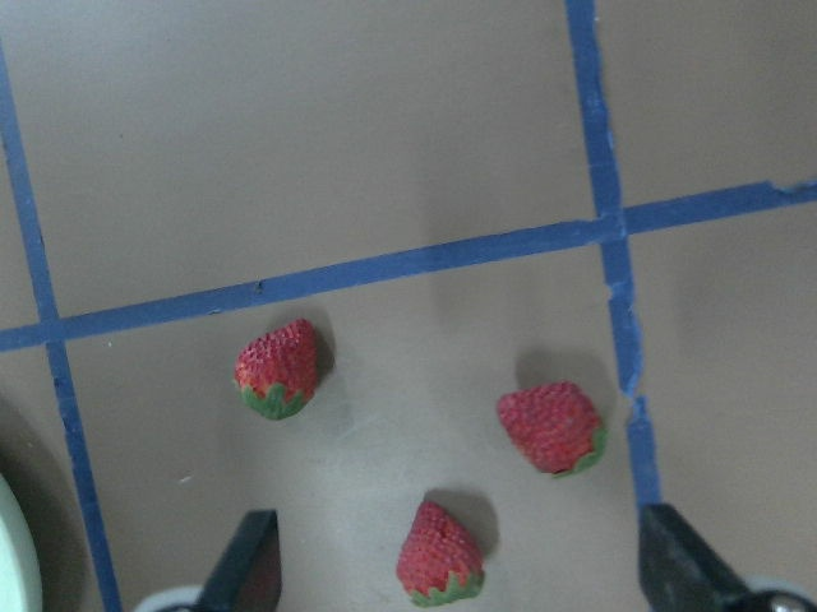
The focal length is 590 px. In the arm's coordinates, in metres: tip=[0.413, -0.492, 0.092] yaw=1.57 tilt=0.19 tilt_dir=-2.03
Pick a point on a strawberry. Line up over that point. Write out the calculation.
Strawberry: at (441, 557)
Spot straight below the gripper: (474, 451)
Error right in the image ~ -0.011 m
Error up in the image ~ -0.033 m
Image right, in the arm's axes = (cos(yaw), sin(yaw)) = (cos(1.57), sin(1.57)) = (0.001, 1.000)
Image up, in the arm's axes = (-sin(yaw), cos(yaw)) = (-1.000, 0.001)
Move = error right * image right + error up * image up = -0.011 * (0.001, 1.000) + (-0.033) * (-1.000, 0.001) = (0.033, -0.011) m
Target = tip + move = (0.413, -0.492) + (0.033, -0.011) = (0.446, -0.503) m
Distance to move = sqrt(0.033**2 + (-0.011)**2) = 0.035 m
Already lined up (within 0.02 m)? 0.035 >= 0.02, so no
